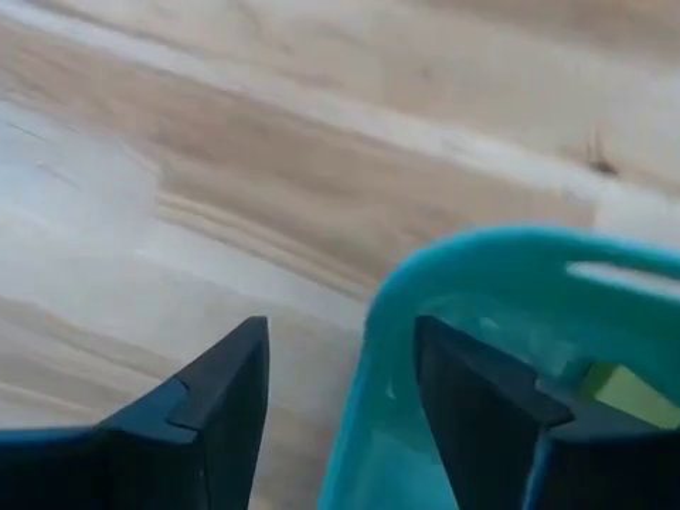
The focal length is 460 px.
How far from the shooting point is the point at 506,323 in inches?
7.05

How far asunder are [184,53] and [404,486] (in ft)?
0.645

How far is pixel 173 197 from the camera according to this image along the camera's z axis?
0.186 m

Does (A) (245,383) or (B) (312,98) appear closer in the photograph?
(A) (245,383)

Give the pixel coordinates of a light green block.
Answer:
[619,400]

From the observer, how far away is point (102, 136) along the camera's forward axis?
0.614 feet

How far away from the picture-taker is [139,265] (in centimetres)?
18.4

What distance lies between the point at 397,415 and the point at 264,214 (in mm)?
95

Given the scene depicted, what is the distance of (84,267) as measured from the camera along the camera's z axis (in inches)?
7.21

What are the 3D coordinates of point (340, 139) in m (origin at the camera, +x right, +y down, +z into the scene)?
(0.000, -0.047, 0.189)

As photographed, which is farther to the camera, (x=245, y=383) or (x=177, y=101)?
(x=177, y=101)

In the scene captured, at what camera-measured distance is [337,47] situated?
19.1 cm

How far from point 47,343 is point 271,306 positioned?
95mm

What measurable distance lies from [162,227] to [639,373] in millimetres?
192

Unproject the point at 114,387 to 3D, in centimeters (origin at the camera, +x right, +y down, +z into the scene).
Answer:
(-9.2, 5.4, 18.0)

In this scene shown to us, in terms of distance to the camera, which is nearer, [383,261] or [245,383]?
[245,383]

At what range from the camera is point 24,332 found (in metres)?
0.181

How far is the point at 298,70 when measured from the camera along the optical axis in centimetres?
19.0
